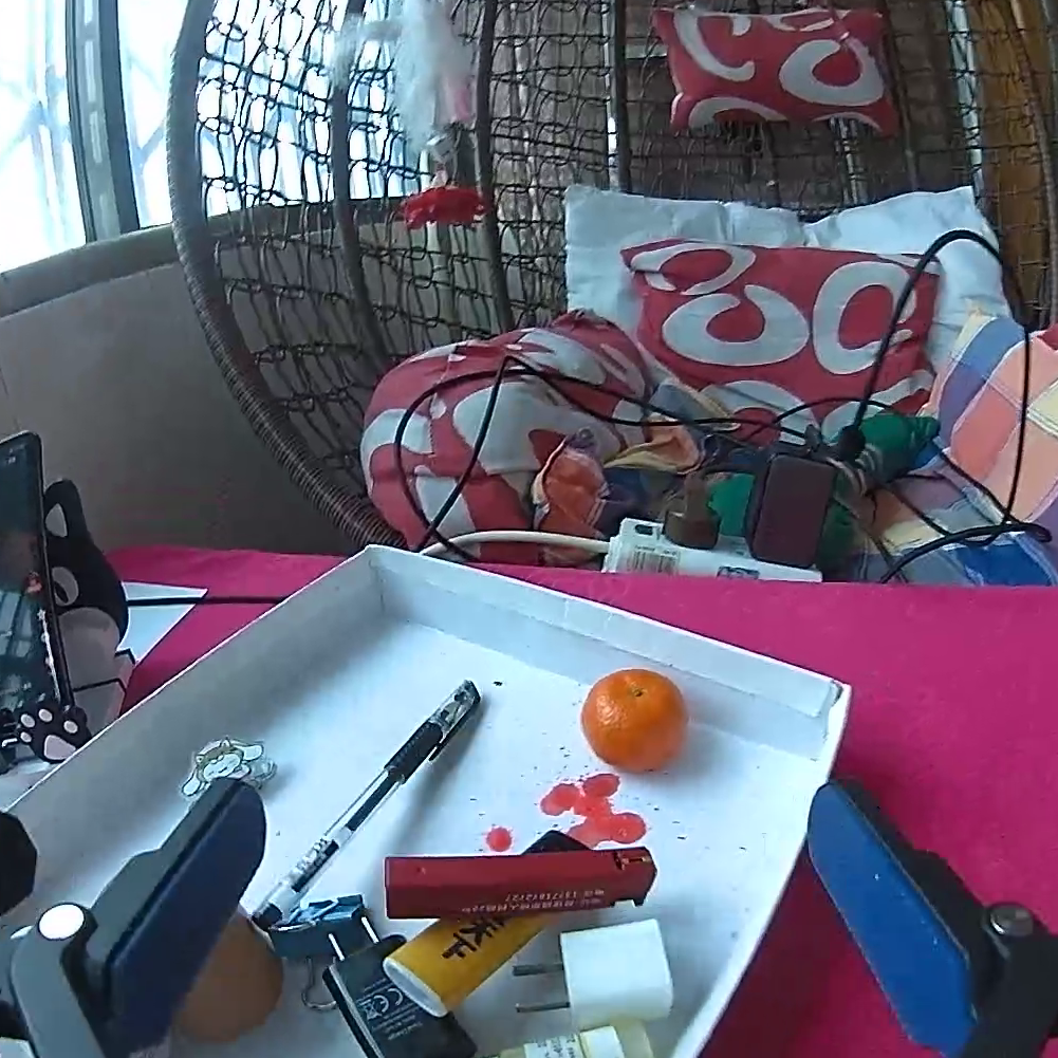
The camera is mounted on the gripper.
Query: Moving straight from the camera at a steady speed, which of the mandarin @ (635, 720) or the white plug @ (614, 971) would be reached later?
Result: The mandarin
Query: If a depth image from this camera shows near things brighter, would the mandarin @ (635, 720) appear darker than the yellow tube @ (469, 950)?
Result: Yes
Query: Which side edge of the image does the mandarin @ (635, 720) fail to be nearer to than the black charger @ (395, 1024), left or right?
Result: Left
